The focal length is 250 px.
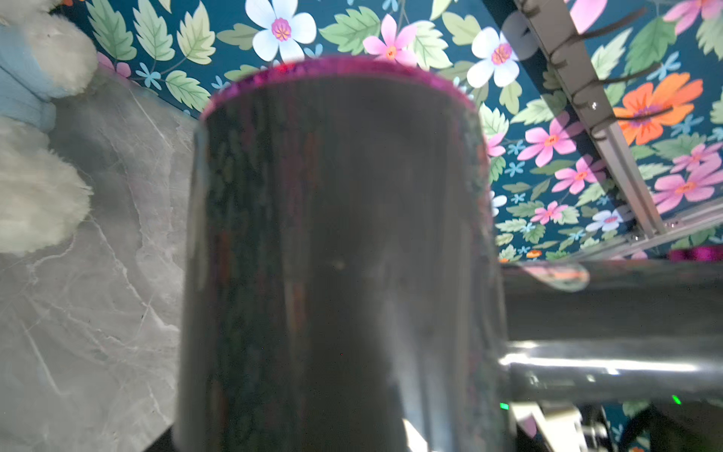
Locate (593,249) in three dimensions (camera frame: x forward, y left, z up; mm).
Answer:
(659, -638, -53)

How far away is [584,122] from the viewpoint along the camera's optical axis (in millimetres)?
382

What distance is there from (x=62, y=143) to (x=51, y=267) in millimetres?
137

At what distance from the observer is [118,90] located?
346 millimetres

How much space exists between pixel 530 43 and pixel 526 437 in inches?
17.03

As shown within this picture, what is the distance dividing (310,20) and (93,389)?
425 millimetres

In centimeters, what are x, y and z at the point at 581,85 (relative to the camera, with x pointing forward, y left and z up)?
(34.4, -31.7, 18.1)

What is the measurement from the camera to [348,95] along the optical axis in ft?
0.17

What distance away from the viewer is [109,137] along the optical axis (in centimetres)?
30.9

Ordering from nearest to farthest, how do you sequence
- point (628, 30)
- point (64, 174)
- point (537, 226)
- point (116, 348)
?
point (64, 174)
point (116, 348)
point (628, 30)
point (537, 226)

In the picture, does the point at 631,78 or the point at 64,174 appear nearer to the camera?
the point at 64,174

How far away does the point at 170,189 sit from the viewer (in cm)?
32.7

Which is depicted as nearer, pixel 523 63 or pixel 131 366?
pixel 131 366

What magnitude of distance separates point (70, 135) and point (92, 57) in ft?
0.40

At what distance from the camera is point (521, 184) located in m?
0.52

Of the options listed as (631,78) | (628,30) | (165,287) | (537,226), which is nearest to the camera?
(165,287)

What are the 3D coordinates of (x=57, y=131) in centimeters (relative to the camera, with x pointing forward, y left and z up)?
(27.8, 32.2, 10.0)

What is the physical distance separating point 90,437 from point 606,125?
0.69m

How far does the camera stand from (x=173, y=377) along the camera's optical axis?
247 millimetres

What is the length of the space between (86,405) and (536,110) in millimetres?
631

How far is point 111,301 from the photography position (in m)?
0.24

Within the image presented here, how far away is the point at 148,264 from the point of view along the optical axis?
0.28 meters

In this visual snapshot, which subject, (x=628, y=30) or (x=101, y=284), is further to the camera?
(x=628, y=30)
